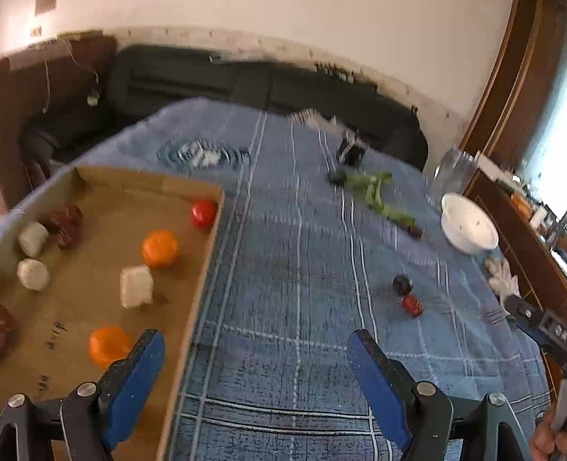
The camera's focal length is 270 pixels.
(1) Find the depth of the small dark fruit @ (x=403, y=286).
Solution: About 304 mm from the camera.
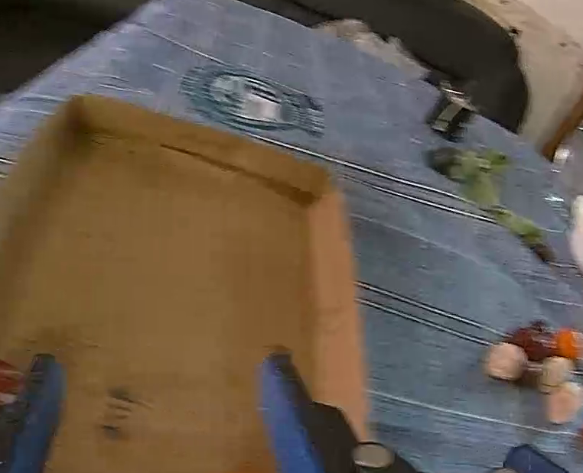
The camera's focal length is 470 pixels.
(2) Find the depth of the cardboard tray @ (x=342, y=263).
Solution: About 296 mm from the camera.
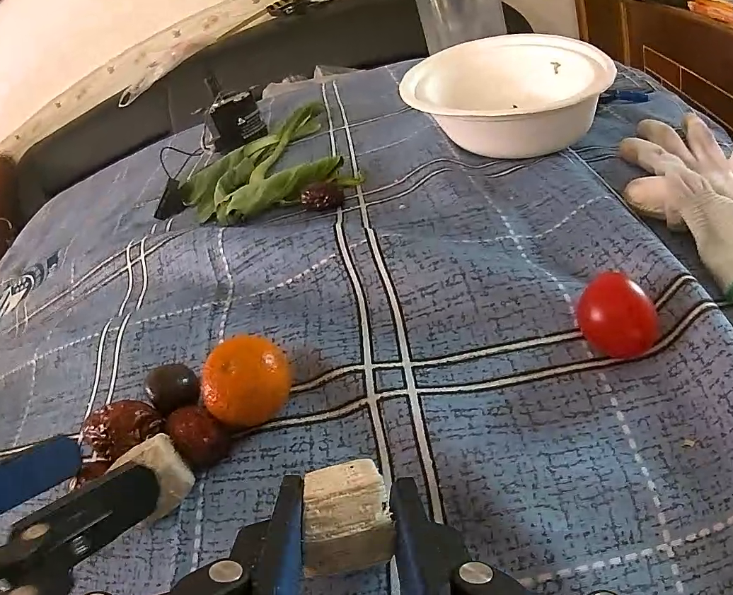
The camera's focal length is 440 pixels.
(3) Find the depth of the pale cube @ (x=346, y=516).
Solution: About 97 mm from the camera.
